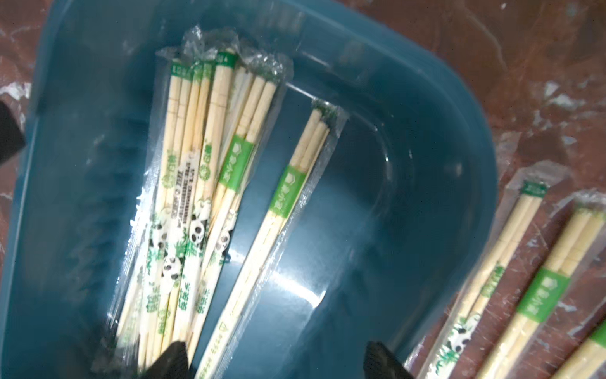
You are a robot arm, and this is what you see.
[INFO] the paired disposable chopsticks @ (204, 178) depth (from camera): 5.4 inches
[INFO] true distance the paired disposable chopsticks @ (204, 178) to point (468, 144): 4.6 inches
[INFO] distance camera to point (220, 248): 6.1 inches
